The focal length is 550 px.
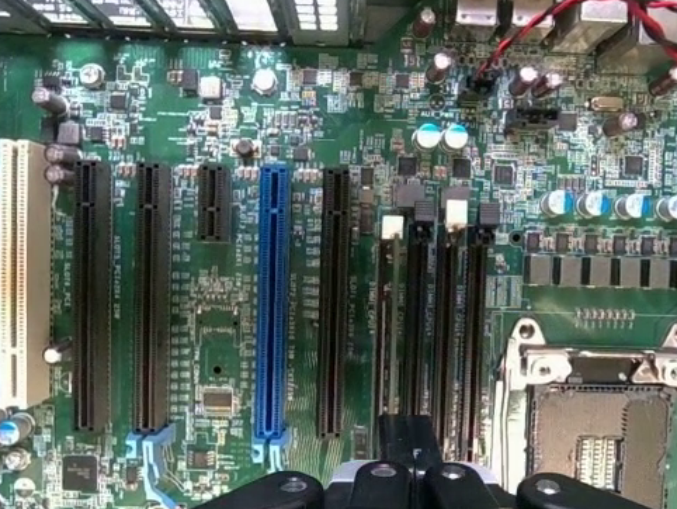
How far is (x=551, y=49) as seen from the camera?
0.614 feet

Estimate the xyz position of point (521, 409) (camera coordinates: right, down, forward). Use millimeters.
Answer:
(65, 55, 190)

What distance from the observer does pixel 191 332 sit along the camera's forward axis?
7.63 inches

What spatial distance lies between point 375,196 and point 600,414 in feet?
0.361

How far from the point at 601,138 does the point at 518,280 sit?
0.189ft

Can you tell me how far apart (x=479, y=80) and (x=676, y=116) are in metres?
0.077

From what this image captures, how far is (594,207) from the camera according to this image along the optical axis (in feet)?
0.597

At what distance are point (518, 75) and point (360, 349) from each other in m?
0.106

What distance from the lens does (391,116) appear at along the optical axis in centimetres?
19.2

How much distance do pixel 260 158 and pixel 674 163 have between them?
0.145 m

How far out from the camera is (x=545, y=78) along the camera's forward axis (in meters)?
0.179

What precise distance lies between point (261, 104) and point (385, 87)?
0.140ft

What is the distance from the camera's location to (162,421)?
189 millimetres

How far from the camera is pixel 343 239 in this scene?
186mm

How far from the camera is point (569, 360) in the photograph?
0.618ft

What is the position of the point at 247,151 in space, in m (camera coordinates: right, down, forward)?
(-0.030, -0.035, 0.190)

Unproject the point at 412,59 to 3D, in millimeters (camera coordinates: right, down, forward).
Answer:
(25, -67, 191)

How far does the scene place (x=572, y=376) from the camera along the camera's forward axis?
0.188 metres
